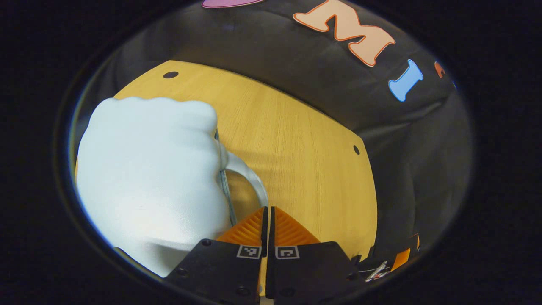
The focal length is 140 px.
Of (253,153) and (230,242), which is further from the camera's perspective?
(253,153)

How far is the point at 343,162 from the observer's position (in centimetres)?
46.6

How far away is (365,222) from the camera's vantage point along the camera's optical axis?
1.259 ft

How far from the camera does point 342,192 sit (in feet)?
1.291

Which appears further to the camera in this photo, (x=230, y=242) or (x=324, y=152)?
(x=324, y=152)

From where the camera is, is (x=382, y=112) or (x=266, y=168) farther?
(x=382, y=112)

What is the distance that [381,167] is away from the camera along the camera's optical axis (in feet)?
1.871

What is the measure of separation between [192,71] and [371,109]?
0.771m

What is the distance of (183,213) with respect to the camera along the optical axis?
0.283 feet

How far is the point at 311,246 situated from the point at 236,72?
588 millimetres

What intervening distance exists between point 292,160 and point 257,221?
0.859ft

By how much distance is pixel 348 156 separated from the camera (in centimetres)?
50.8

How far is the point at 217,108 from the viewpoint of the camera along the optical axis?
32.8 cm

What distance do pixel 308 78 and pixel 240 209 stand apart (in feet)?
1.689

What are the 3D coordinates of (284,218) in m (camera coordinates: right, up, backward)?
(0.013, -0.070, -0.118)

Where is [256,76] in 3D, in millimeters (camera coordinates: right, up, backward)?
(-57, 343, -439)

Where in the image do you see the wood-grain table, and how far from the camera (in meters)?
(305, 144), 0.412 meters

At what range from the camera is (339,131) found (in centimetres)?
56.7
